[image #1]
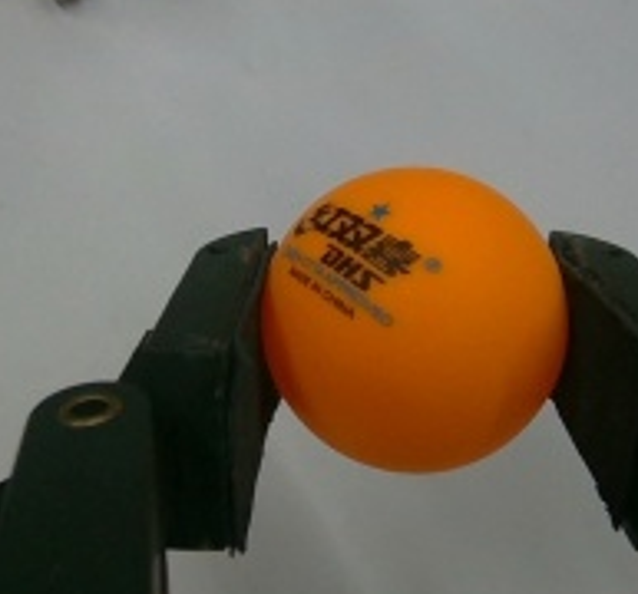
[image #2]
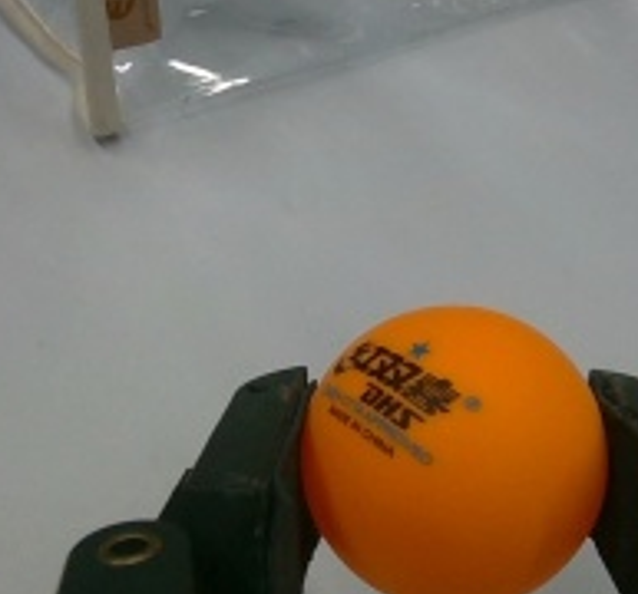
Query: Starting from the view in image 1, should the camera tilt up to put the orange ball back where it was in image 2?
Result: yes
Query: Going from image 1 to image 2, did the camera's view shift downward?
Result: no
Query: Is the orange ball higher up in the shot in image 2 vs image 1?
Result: no
